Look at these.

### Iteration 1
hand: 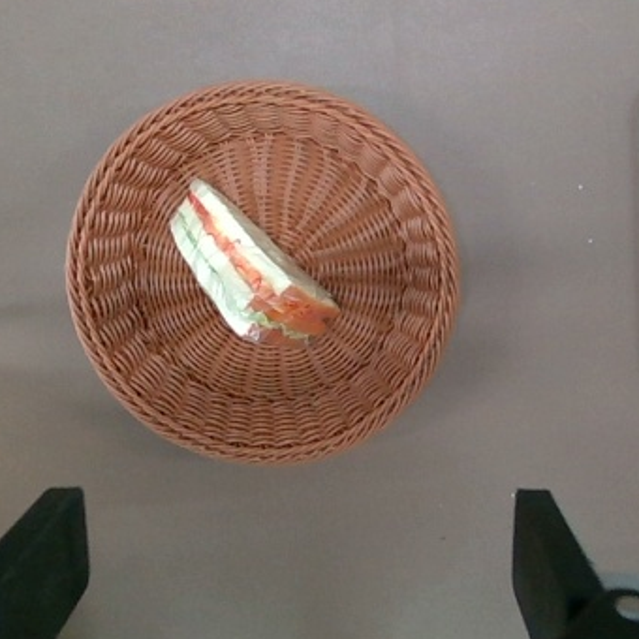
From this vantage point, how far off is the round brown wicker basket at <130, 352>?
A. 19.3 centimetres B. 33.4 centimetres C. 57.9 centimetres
C. 57.9 centimetres
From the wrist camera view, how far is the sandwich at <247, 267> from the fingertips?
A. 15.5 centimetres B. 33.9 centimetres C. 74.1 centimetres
B. 33.9 centimetres

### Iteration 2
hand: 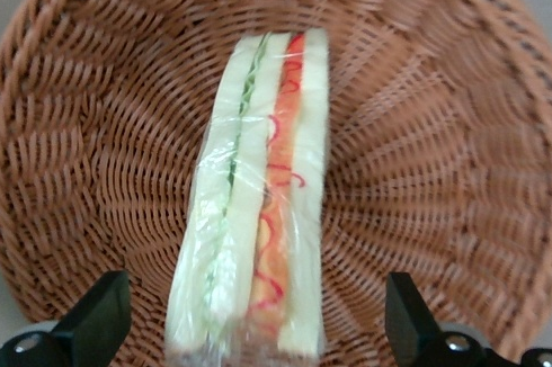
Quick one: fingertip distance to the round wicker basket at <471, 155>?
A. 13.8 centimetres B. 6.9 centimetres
A. 13.8 centimetres

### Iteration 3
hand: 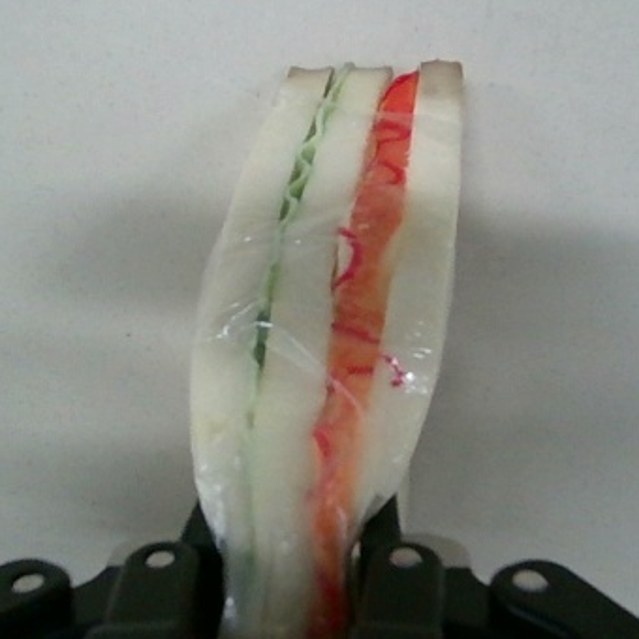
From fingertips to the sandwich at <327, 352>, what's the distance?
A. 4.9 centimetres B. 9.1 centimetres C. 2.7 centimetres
A. 4.9 centimetres

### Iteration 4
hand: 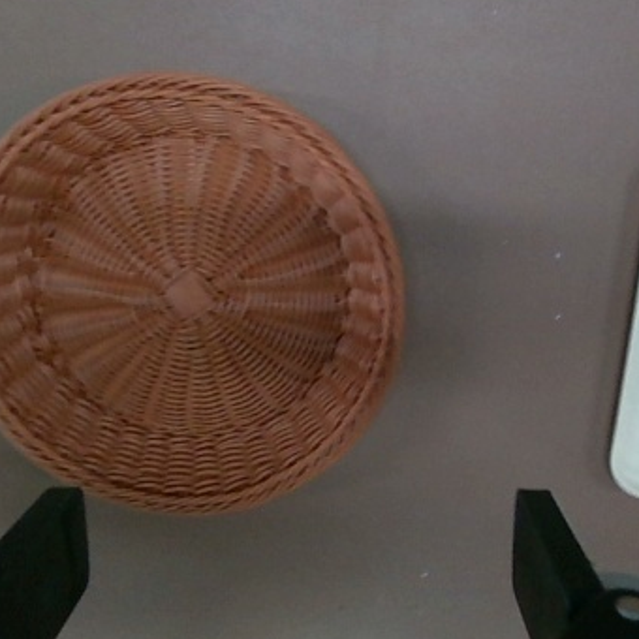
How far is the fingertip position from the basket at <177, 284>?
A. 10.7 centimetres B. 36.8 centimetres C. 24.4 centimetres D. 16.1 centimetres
B. 36.8 centimetres
